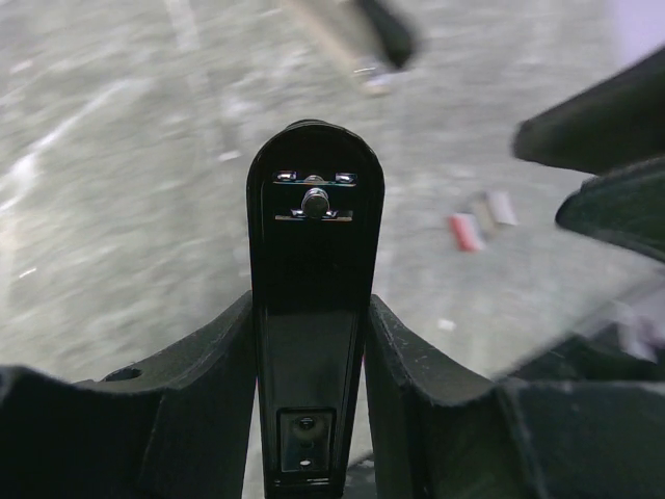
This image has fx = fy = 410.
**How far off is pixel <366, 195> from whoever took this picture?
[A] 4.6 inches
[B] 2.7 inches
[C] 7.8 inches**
[A]

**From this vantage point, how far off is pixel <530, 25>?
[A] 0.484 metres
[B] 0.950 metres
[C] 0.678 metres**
[A]

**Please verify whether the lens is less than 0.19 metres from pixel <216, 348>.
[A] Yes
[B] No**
[A]

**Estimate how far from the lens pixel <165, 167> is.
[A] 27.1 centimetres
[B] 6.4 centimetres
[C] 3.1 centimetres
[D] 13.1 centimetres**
[A]

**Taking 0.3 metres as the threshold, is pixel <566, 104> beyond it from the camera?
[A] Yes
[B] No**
[B]

